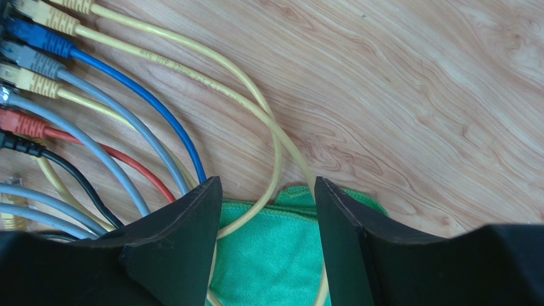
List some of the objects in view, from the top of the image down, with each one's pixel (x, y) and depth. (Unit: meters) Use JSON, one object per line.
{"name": "blue ethernet cable", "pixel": [35, 35], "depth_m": 0.171}
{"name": "green cloth", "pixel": [276, 259], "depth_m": 0.228}

